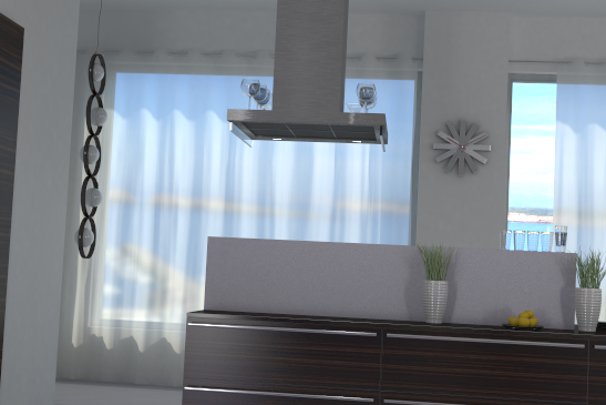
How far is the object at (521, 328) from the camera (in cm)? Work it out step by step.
Edges: (502, 326), (543, 327)
Actual size ≈ 23.2 cm
Size in the image = √((543 − 502)² + (327 − 326)²) = 41 px
Focal length ≈ 980 px
Depth = focal length × actual size ÷ size in the image = 980 × 23.2 ÷ 41 = 554.5 cm
